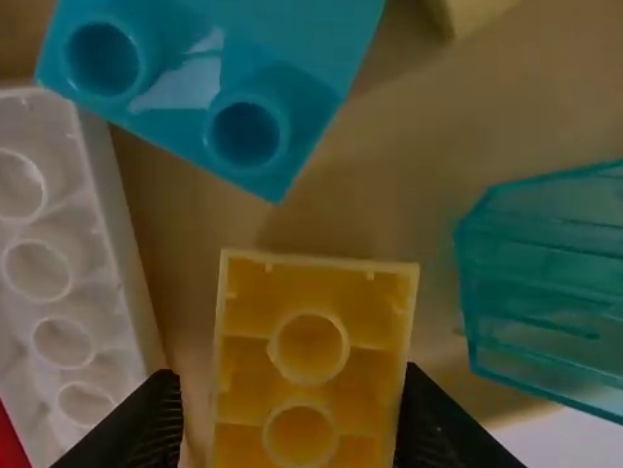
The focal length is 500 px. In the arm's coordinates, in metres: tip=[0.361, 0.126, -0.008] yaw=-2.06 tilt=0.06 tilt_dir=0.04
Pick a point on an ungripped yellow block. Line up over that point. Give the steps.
Ungripped yellow block: at (303, 395)
Going straight down, the gripper lands at: (285, 395)
Error right in the image: about 0.003 m
Error up in the image: about 0.011 m
Image right, in the arm's axes = (cos(yaw), sin(yaw)) = (cos(-2.06), sin(-2.06)) = (-0.470, -0.883)
Image up, in the arm's axes = (-sin(yaw), cos(yaw)) = (0.883, -0.470)
Move = error right * image right + error up * image up = 0.003 * (-0.470, -0.883) + 0.011 * (0.883, -0.470) = (0.008, -0.008) m
Goal = tip + move = (0.361, 0.126) + (0.008, -0.008) = (0.369, 0.118) m
Distance to move = sqrt(0.008^2 + (-0.008)^2) = 0.011 m
Lined up before the move (within 0.02 m)? 0.011 < 0.02, so yes
